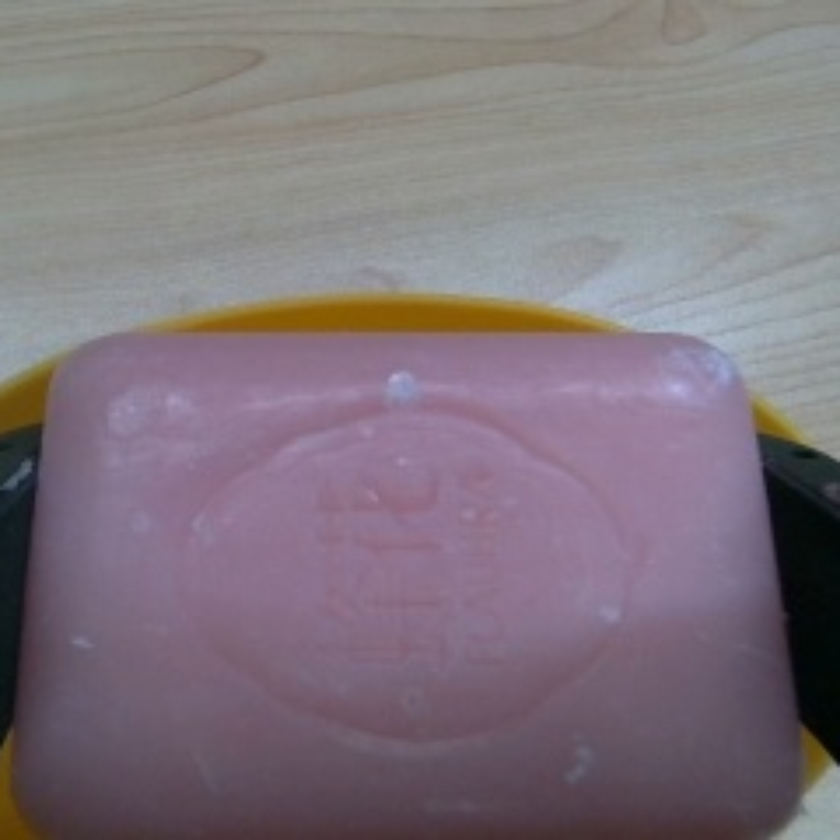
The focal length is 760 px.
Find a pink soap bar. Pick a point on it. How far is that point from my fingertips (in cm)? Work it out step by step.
Where the fingertips would meet: pixel (376, 471), depth ~ 11.4 cm
Pink soap bar: pixel (407, 621), depth ~ 7.0 cm
Forward = object depth - fingertip depth = 7.0 - 11.4 = -4.4 cm
Right of the fingertips ~ -0.1 cm
Down from the fingertips ~ 1.1 cm
Straight-line distance = sqrt(forward**2 + right**2 + down**2) = sqrt((-4.4)**2 + (-0.1)**2 + 1.1**2) = 4.5 cm
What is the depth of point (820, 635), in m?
0.073
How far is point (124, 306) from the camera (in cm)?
15.7
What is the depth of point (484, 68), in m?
0.182
